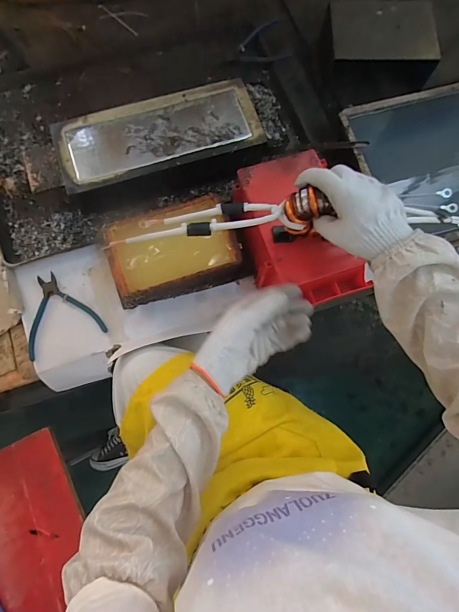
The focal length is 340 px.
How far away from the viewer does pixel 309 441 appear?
0.499 metres

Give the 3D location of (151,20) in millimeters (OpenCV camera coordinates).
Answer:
(-174, -637, 761)

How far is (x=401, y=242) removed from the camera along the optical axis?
1.168ft

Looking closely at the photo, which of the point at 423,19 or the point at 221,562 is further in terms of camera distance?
the point at 423,19

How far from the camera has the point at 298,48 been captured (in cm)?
78.1

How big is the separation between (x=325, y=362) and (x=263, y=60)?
1056 millimetres

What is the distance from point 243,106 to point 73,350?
509 millimetres

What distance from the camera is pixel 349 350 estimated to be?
4.572 feet

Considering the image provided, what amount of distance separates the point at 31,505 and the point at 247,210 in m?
0.601

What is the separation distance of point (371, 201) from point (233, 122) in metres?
0.328

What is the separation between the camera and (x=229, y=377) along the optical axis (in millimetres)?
397

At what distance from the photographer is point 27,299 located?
57.1 centimetres

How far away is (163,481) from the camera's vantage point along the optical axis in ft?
1.134

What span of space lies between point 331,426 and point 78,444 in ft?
2.621

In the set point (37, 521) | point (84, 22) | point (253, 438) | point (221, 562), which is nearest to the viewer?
point (221, 562)

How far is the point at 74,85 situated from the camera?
0.695m

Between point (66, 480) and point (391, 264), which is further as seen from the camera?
point (66, 480)

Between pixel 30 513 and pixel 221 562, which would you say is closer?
pixel 221 562

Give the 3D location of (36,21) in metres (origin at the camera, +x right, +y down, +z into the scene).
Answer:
(-0.420, -0.619, 0.739)

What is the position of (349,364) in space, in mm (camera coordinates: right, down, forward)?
(495, 242, 1388)

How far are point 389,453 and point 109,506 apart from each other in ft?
4.130

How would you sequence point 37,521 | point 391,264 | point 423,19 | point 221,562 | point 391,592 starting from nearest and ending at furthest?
point 391,592
point 221,562
point 391,264
point 37,521
point 423,19

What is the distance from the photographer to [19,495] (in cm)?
57.2
